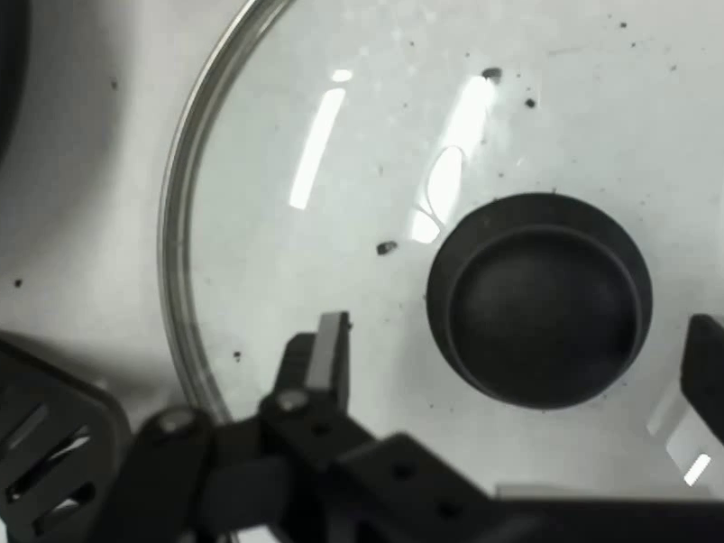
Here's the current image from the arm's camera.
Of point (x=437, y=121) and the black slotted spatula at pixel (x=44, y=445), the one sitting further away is the black slotted spatula at pixel (x=44, y=445).
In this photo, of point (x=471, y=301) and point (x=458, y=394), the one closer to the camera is point (x=471, y=301).
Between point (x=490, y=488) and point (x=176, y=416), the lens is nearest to point (x=176, y=416).
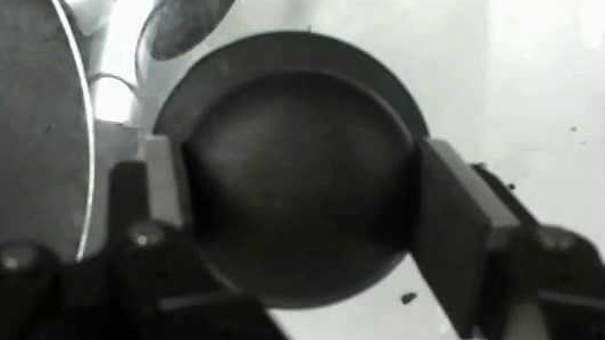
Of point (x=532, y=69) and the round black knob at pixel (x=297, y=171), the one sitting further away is point (x=532, y=69).
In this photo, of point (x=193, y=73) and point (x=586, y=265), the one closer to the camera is point (x=586, y=265).
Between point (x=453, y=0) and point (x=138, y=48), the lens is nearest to point (x=138, y=48).
